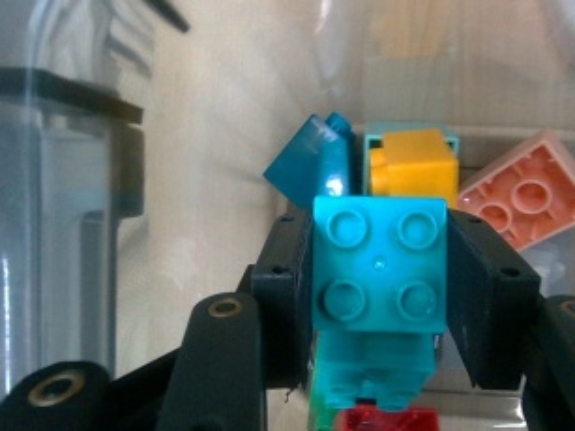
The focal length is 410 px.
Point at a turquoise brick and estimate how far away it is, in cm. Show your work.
Pixel: (379, 240)
Opposite edges: (379, 197), (379, 330)
Size in pixels = 330 - 197 = 133 px
True size ~ 3.2 cm
Distance from the camera = focal length * true size / size in pixels = 410 * 3.2 / 133 = 9.9 cm
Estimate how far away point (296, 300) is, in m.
0.08
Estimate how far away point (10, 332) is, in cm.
7.2
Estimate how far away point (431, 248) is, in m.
0.10
